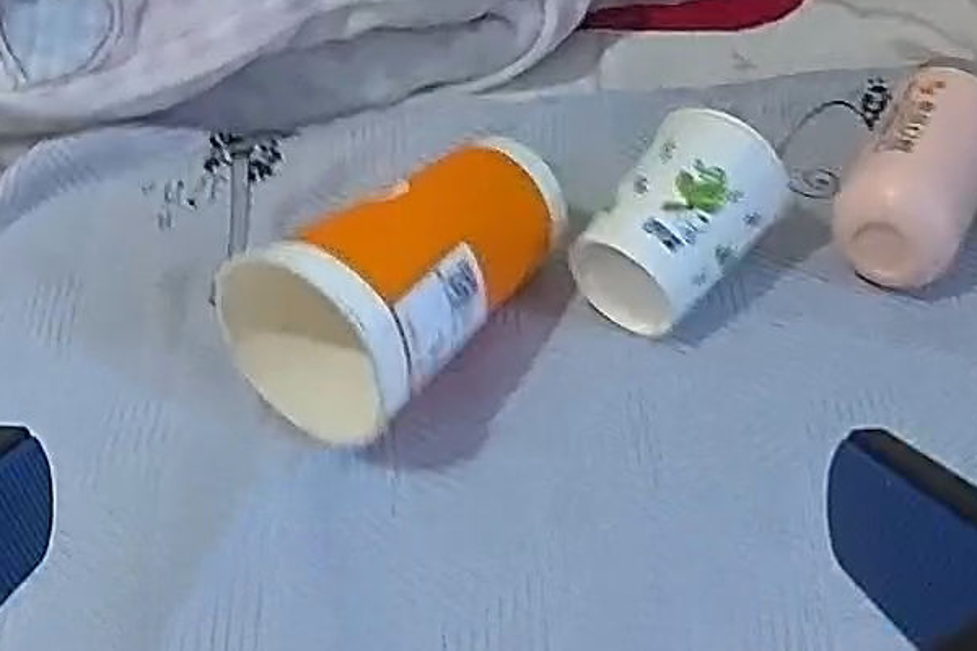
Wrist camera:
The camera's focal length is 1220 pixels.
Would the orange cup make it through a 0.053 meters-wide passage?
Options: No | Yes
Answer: No
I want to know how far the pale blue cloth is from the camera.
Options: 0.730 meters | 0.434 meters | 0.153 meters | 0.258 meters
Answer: 0.434 meters
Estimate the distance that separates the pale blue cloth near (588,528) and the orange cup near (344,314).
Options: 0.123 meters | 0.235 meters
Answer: 0.123 meters
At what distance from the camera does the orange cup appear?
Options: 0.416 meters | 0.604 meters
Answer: 0.416 meters
